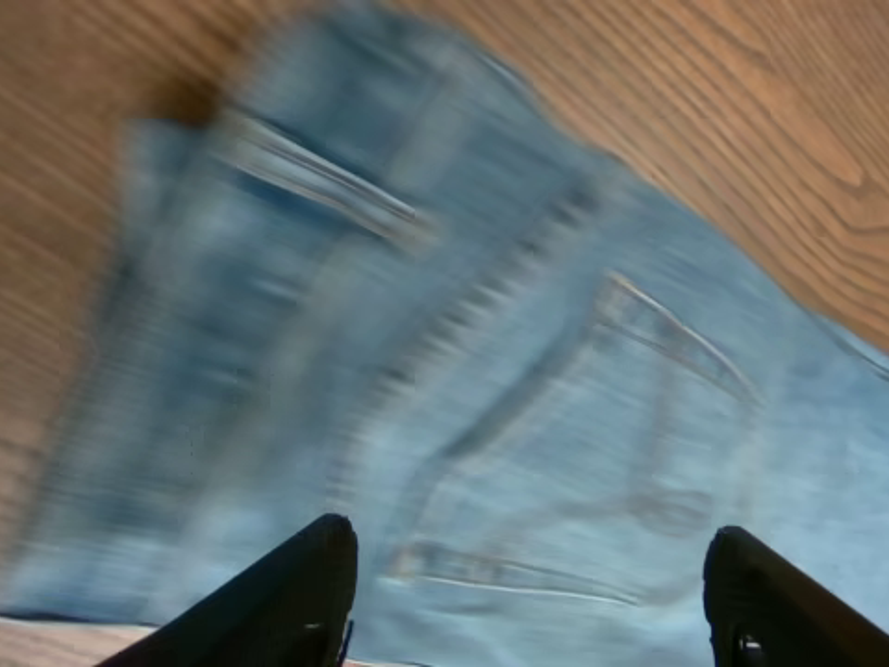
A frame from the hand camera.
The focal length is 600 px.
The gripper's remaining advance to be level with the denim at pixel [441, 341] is 148mm.
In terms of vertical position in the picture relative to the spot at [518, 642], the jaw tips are further up.
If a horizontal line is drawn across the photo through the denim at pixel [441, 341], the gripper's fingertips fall below it.
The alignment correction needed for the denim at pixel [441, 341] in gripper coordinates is 37mm to the left and 38mm down.
